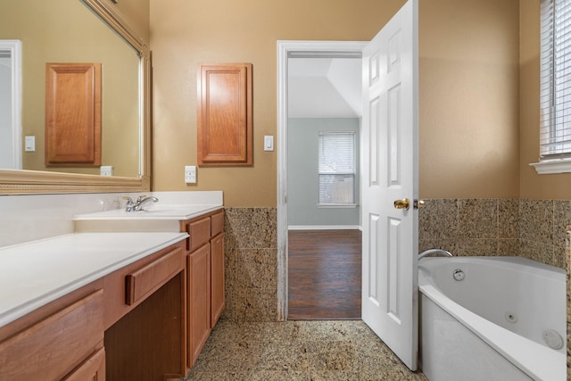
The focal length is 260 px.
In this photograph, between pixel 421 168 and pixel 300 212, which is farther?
pixel 300 212

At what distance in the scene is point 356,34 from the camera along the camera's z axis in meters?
2.00

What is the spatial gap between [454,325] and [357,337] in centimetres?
77

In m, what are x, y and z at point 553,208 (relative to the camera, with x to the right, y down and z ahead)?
(1.74, 0.12, 1.68)

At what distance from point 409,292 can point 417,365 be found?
43 cm

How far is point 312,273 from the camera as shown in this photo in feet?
9.98

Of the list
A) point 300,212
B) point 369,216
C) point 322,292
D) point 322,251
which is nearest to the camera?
point 369,216

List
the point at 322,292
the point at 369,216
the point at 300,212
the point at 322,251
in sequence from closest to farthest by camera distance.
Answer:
the point at 369,216 < the point at 322,292 < the point at 322,251 < the point at 300,212

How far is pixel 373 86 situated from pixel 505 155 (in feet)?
3.81

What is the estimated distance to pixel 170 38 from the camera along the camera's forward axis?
2.00 meters

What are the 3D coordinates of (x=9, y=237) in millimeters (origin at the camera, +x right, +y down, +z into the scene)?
(-1040, 178, 979)

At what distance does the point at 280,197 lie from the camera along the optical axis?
79.1 inches

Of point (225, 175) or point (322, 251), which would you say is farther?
point (322, 251)

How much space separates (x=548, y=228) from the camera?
5.65ft

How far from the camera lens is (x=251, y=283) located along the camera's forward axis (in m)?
1.99

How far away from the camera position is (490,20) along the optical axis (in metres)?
1.99

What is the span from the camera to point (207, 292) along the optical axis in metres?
1.58

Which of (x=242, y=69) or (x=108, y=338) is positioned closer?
(x=108, y=338)

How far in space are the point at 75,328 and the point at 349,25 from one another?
233 cm

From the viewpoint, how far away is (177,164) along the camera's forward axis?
202cm

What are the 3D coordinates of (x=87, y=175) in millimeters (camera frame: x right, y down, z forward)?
(-1052, -81, 1384)

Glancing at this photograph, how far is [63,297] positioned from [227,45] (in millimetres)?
1957

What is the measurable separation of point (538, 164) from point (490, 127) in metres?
0.40
